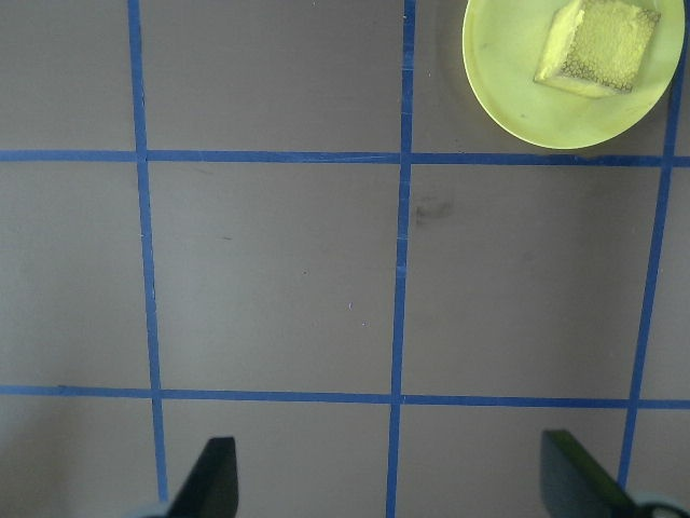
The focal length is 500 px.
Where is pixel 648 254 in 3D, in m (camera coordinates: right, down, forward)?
(0.284, -0.004, 0.472)

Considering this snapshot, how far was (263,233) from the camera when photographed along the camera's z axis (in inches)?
18.77

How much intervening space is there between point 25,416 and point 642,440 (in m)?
0.644

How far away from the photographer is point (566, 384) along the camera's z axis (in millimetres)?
502

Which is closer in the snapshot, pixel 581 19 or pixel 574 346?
pixel 581 19

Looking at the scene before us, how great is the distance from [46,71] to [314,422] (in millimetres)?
420

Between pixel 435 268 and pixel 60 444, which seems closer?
pixel 435 268

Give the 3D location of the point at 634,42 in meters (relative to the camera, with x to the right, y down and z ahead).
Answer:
(0.215, -0.163, 0.375)

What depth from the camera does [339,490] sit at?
0.532 metres

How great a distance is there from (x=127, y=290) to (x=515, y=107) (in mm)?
405

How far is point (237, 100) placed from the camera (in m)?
0.452

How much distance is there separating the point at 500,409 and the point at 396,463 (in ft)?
0.403

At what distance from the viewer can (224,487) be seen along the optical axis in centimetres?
13.2

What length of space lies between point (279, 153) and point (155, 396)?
280 millimetres

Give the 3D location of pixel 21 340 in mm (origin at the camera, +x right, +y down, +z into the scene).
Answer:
(-334, 83, 505)

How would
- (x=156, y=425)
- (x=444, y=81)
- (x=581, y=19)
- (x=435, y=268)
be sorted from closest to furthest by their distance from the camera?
(x=581, y=19) → (x=444, y=81) → (x=435, y=268) → (x=156, y=425)

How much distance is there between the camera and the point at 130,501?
541mm

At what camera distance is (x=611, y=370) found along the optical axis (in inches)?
19.58

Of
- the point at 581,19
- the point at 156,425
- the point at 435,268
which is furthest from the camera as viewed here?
the point at 156,425

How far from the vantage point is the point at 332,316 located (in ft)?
1.615

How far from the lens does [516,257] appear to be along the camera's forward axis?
0.476m

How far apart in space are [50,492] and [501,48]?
0.645m
